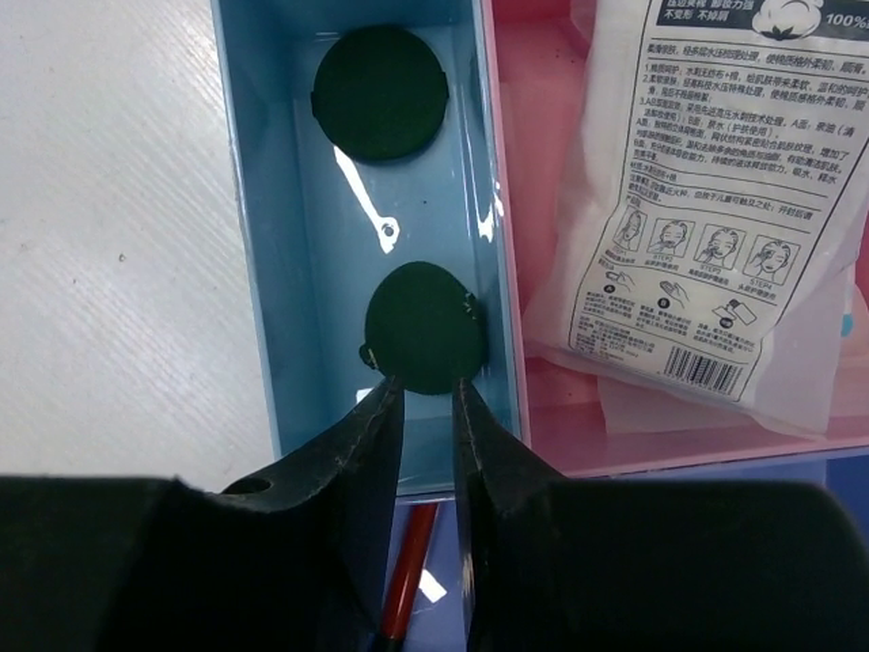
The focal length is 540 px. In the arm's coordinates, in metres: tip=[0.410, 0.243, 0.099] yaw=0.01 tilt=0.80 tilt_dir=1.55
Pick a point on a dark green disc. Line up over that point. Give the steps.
Dark green disc: at (424, 326)
Where the gripper would land: (427, 360)
Error right in the picture: about -0.001 m
Error up in the picture: about 0.013 m
Picture right, in the arm's axes = (cos(yaw), sin(yaw)) = (cos(0.01), sin(0.01)) = (1.000, 0.010)
Picture up, in the arm's axes = (-sin(yaw), cos(yaw)) = (-0.010, 1.000)
Move = error right * picture right + error up * picture up = -0.001 * (1.000, 0.010) + 0.013 * (-0.010, 1.000) = (-0.001, 0.013) m
New position = tip + move = (0.410, 0.243) + (-0.001, 0.013) = (0.409, 0.256) m
Distance to move = sqrt((-0.001)^2 + 0.013^2) = 0.013 m
Already lined up (within 0.02 m)? 0.013 < 0.02, so yes
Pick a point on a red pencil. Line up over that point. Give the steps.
Red pencil: at (412, 571)
Where the gripper would land: (427, 360)
Error right in the picture: about -0.006 m
Error up in the picture: about -0.091 m
Picture right, in the arm's axes = (cos(yaw), sin(yaw)) = (cos(0.01), sin(0.01)) = (1.000, 0.010)
Picture up, in the arm's axes = (-sin(yaw), cos(yaw)) = (-0.010, 1.000)
Move = error right * picture right + error up * picture up = -0.006 * (1.000, 0.010) + (-0.091) * (-0.010, 1.000) = (-0.005, -0.091) m
New position = tip + move = (0.410, 0.243) + (-0.005, -0.091) = (0.405, 0.152) m
Distance to move = sqrt((-0.005)^2 + (-0.091)^2) = 0.091 m
Already lined up (within 0.02 m)? 0.091 >= 0.02, so no
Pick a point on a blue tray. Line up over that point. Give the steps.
Blue tray: at (245, 204)
Where the gripper would land: (427, 360)
Error right in the picture: about -0.050 m
Error up in the picture: about 0.052 m
Picture right, in the arm's axes = (cos(yaw), sin(yaw)) = (cos(0.01), sin(0.01)) = (1.000, 0.010)
Picture up, in the arm's axes = (-sin(yaw), cos(yaw)) = (-0.010, 1.000)
Move = error right * picture right + error up * picture up = -0.050 * (1.000, 0.010) + 0.052 * (-0.010, 1.000) = (-0.051, 0.051) m
New position = tip + move = (0.410, 0.243) + (-0.051, 0.051) = (0.359, 0.294) m
Distance to move = sqrt((-0.051)^2 + 0.051^2) = 0.072 m
Already lined up (within 0.02 m)? 0.072 >= 0.02, so no
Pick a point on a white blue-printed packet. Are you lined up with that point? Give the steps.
White blue-printed packet: at (706, 204)
Where the gripper would land: (427, 360)
Error right in the picture: about 0.072 m
Error up in the picture: about 0.050 m
Picture right, in the arm's axes = (cos(yaw), sin(yaw)) = (cos(0.01), sin(0.01)) = (1.000, 0.010)
Picture up, in the arm's axes = (-sin(yaw), cos(yaw)) = (-0.010, 1.000)
Move = error right * picture right + error up * picture up = 0.072 * (1.000, 0.010) + 0.050 * (-0.010, 1.000) = (0.071, 0.051) m
New position = tip + move = (0.410, 0.243) + (0.071, 0.051) = (0.481, 0.294) m
Distance to move = sqrt(0.071^2 + 0.051^2) = 0.087 m
Lined up (within 0.02 m)? 0.087 >= 0.02, so no
